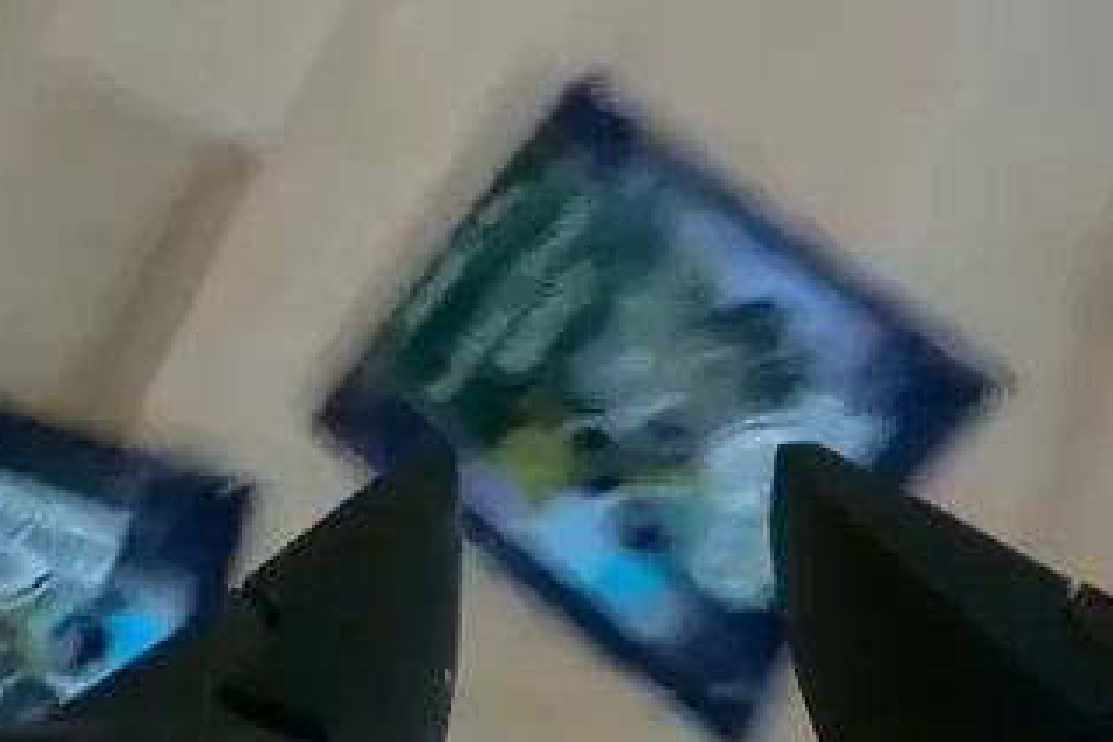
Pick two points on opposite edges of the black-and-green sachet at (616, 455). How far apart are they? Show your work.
True span: about 6.4 cm
Edge pixels: (523, 585), (785, 222)
Span in pixels = sqrt((785 - 523)^2 + (585 - 222)^2) = 448 px
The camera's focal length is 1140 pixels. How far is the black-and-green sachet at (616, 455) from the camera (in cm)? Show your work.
Depth = focal length * true span / span in pixels = 1140 * 6.4 / 448 = 16.3 cm
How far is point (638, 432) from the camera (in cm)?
16.1
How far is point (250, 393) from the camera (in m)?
0.17
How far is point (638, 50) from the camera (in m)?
0.17
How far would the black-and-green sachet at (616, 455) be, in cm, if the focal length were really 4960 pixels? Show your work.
Depth = focal length * true span / span in pixels = 4960 * 6.4 / 448 = 70.9 cm
